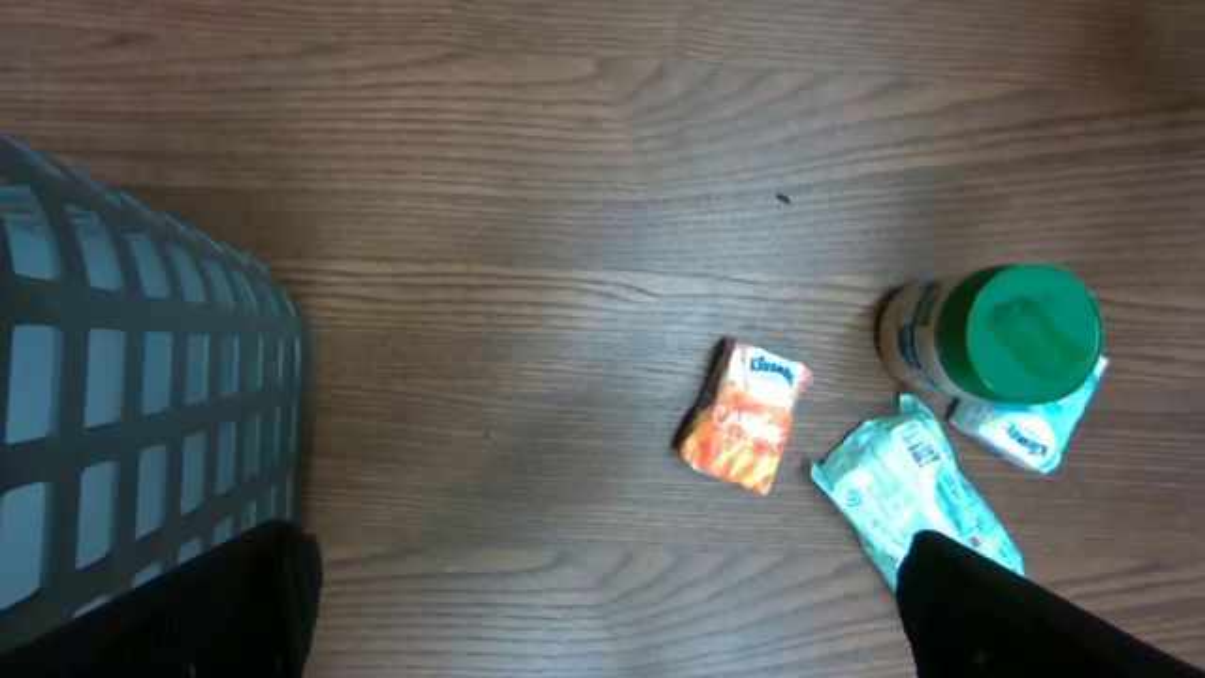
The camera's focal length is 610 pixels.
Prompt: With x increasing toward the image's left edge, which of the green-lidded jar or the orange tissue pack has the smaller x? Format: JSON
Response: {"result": "the green-lidded jar"}

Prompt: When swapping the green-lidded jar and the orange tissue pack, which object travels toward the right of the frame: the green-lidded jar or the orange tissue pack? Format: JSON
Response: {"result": "the orange tissue pack"}

